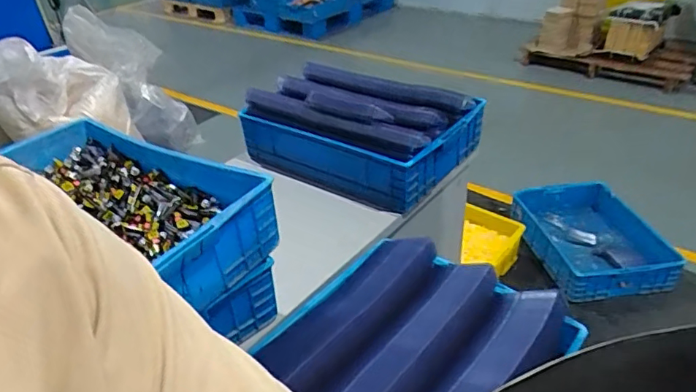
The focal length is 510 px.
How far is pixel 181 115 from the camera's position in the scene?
2692 millimetres

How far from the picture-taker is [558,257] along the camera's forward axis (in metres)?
1.87

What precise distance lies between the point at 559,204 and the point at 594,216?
0.502ft

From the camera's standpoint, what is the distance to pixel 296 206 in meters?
1.28

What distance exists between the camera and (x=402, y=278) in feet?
2.68

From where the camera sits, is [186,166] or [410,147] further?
[410,147]

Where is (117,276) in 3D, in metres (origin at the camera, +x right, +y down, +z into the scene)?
(-0.092, 0.032, 0.203)

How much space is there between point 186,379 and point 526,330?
611mm

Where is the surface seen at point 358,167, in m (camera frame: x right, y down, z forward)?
(0.022, -0.061, 1.104)

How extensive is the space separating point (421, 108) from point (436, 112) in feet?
0.14

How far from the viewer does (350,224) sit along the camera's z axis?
120.5 cm

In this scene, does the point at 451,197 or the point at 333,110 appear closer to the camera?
the point at 333,110

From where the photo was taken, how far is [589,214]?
7.182 ft

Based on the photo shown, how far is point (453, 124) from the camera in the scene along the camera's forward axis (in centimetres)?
118.8

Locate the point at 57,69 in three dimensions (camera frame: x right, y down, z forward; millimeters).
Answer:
(-1304, -567, 2266)

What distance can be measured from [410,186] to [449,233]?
17.90 inches

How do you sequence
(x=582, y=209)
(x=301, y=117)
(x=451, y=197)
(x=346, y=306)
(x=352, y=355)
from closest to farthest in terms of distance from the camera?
1. (x=352, y=355)
2. (x=346, y=306)
3. (x=301, y=117)
4. (x=451, y=197)
5. (x=582, y=209)

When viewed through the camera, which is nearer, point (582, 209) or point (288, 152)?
point (288, 152)

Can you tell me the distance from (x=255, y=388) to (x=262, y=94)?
3.634ft

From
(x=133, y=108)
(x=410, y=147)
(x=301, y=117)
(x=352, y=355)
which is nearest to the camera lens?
(x=352, y=355)

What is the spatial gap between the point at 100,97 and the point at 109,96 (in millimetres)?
44

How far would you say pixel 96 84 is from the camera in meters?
2.28

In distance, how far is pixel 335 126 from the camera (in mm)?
1163
